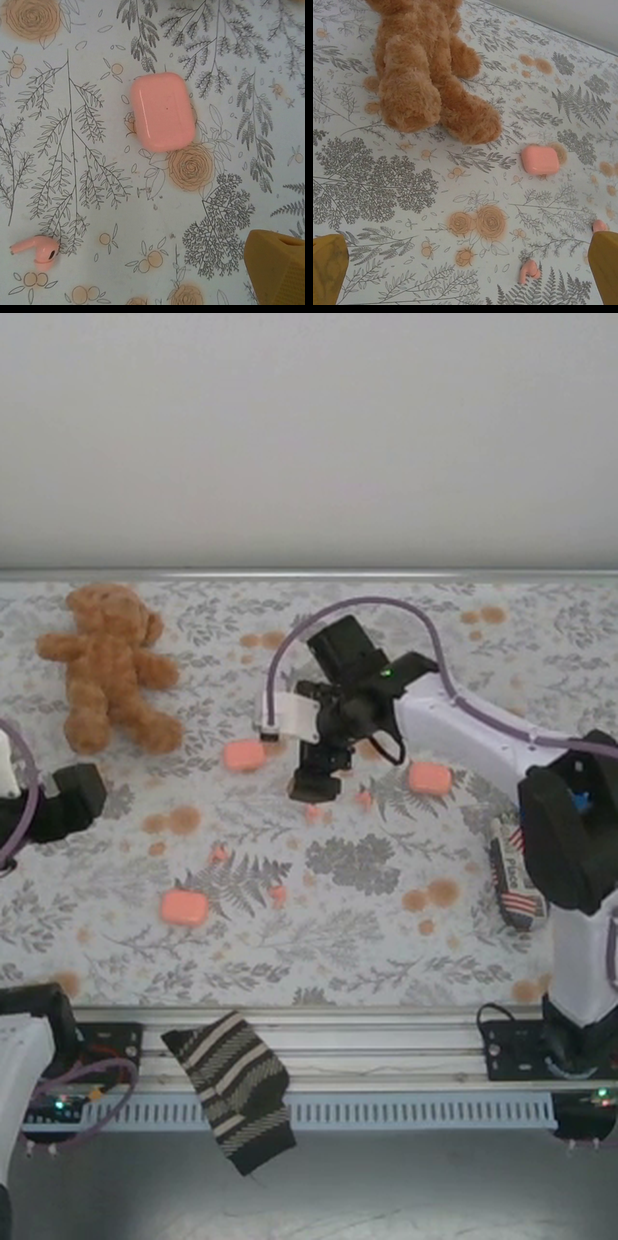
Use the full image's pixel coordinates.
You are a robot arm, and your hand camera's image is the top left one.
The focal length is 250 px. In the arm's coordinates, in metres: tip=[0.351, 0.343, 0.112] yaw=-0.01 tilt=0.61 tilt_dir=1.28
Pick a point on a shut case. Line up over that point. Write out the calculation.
Shut case: at (163, 111)
Going straight down, the gripper lands at: (94, 213)
Offset right in the picture: about 0.047 m
Offset up in the picture: about 0.074 m
Picture right, in the arm's axes = (cos(yaw), sin(yaw)) = (cos(-0.01), sin(-0.01)) = (1.000, -0.010)
Picture up, in the arm's axes = (-sin(yaw), cos(yaw)) = (0.010, 1.000)
Move = offset right * picture right + offset up * picture up = 0.047 * (1.000, -0.010) + 0.074 * (0.010, 1.000) = (0.048, 0.074) m
Target = tip + move = (0.351, 0.343) + (0.048, 0.074) = (0.399, 0.417) m
Length of the move = sqrt(0.048^2 + 0.074^2) = 0.088 m
Lined up before moving (within 0.02 m)? 0.088 >= 0.02, so no
